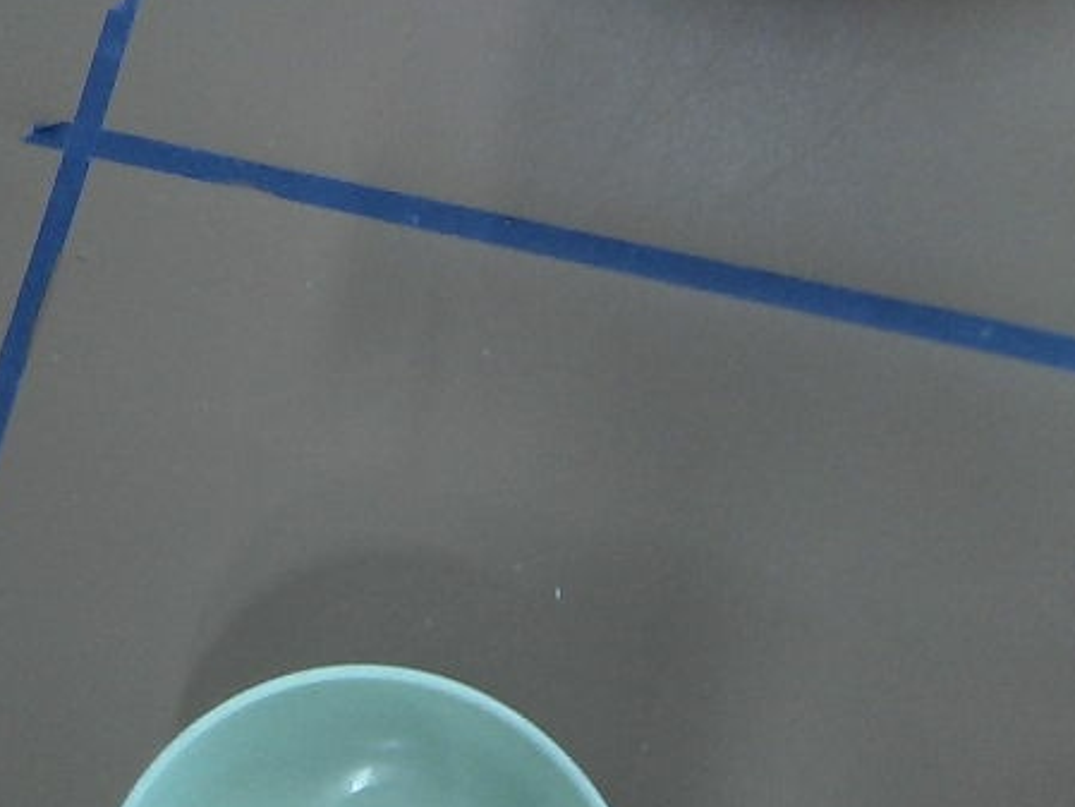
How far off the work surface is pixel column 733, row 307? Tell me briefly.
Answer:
It's 0 millimeters up.
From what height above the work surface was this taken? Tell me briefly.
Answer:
It's 329 millimeters up.
